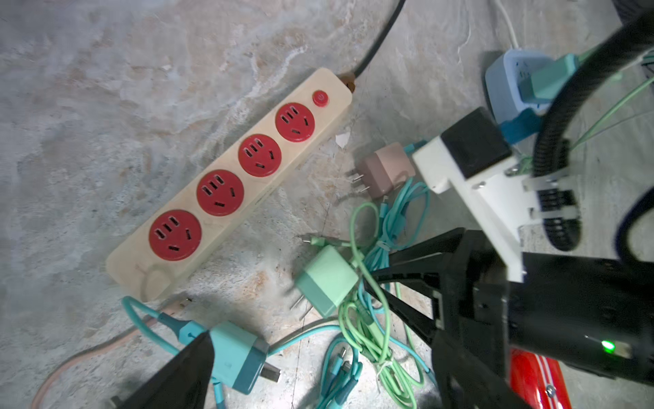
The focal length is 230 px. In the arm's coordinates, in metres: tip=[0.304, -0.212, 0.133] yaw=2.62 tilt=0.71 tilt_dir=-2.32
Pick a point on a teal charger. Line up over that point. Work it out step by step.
Teal charger: at (240, 358)
Going straight down, the gripper lands at: (297, 297)
Gap right in the image ≈ -0.043 m
Gap up in the image ≈ -0.032 m
Image right, in the arm's axes = (cos(yaw), sin(yaw)) = (cos(2.62), sin(2.62)) = (-0.867, 0.498)
Image up, in the arm's axes = (-sin(yaw), cos(yaw)) = (-0.498, -0.867)
Move = gap right × image right + gap up × image up = -0.043 × (-0.867, 0.498) + (-0.032) × (-0.498, -0.867) = (0.053, 0.006) m
Target = tip + move = (0.304, -0.212) + (0.053, 0.006) = (0.357, -0.206) m
Distance to move = √(0.053² + 0.006²) = 0.053 m
Lined up already (within 0.02 m)? 0.053 ≥ 0.02, so no
